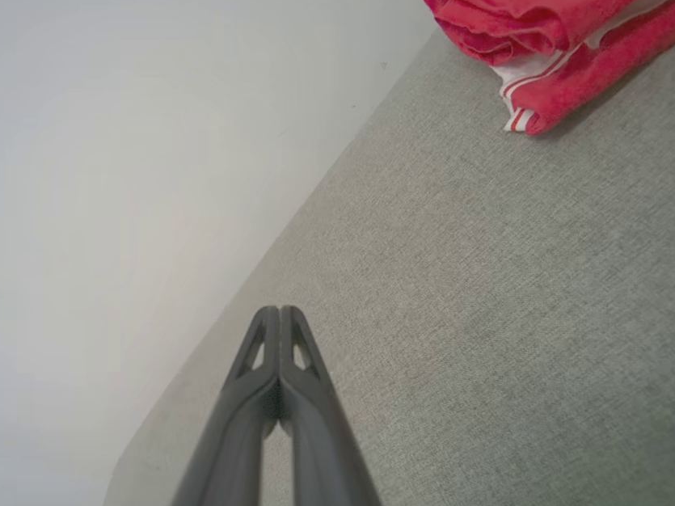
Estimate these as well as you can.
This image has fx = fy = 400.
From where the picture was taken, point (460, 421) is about 17.7 cm away.
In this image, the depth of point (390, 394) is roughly 20.9 cm.
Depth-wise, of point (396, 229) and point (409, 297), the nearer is point (409, 297).
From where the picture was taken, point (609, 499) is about 13.4 cm away.
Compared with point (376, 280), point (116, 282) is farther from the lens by 33.4 cm.
